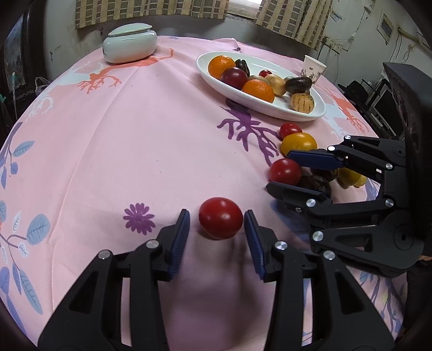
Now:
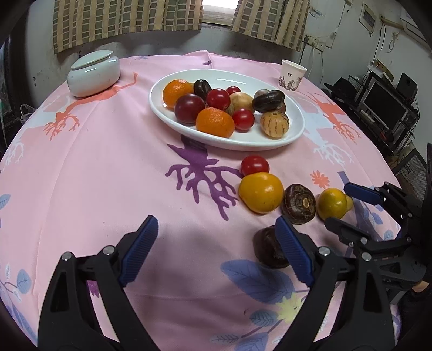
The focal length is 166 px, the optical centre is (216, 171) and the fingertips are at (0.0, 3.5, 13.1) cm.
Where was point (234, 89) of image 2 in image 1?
[267, 72]
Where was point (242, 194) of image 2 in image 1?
[283, 149]
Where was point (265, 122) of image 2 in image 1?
[295, 100]
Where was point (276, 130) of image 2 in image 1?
[304, 108]
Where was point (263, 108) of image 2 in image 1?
[294, 88]
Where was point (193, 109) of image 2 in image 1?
[239, 80]
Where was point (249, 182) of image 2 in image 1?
[290, 138]
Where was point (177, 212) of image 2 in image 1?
[231, 155]
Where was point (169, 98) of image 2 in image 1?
[216, 70]
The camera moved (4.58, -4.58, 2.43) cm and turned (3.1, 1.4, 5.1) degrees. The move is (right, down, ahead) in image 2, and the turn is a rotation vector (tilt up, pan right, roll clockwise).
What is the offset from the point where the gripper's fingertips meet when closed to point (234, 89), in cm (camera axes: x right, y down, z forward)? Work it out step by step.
Same point in image 1: (267, 72)
Lens distortion: too large to triangulate
Estimated depth ≈ 26.2 cm
Right of the camera ≈ 3.1 cm
Down from the camera ≈ -14.2 cm
Offset = (right, down, depth) - fingertips = (3.1, -14.2, 26.2) - (0.0, 3.5, 13.1) = (3.1, -17.7, 13.1) cm
Between the fingers? no
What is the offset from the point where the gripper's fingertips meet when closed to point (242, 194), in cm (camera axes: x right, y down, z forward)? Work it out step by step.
Same point in image 1: (283, 149)
Lens distortion: too large to triangulate
Estimated depth ≈ 15.3 cm
Right of the camera = (x - centre x) * depth / focal length = (242 - 216) * 15.3 / 166 = 2.4 cm
Down from the camera = (y - centre y) * depth / focal length = (194 - 171) * 15.3 / 166 = 2.1 cm
Offset = (right, down, depth) - fingertips = (2.4, 2.1, 15.3) - (0.0, 3.5, 13.1) = (2.4, -1.4, 2.2) cm
Between the fingers? no
